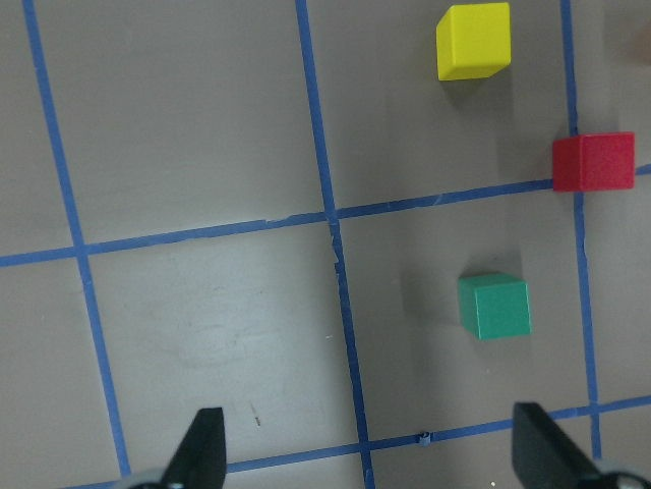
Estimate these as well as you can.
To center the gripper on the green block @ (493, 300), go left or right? Right, judging by the image.
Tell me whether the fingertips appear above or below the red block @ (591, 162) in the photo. In the photo, the fingertips are below the red block @ (591, 162).
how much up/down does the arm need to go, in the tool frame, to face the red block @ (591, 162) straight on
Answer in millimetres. The red block @ (591, 162) is 101mm up.
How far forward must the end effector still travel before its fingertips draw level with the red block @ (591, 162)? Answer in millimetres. Around 260mm to go.
